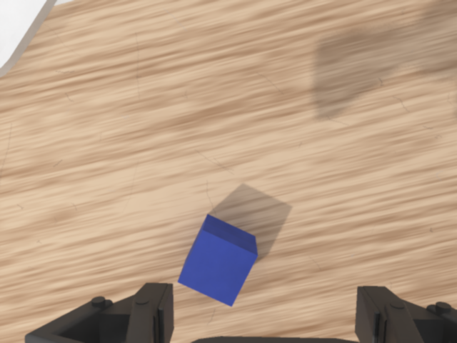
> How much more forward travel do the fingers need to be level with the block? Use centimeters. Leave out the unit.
8.8
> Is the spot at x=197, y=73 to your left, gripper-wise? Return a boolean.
True
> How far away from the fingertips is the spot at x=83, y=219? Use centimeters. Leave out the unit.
17.7
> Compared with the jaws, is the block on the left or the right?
left
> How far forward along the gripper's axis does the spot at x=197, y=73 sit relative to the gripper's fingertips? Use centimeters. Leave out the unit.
12.7
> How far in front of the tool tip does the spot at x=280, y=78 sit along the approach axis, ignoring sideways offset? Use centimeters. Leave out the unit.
12.7
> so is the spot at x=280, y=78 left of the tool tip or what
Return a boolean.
False
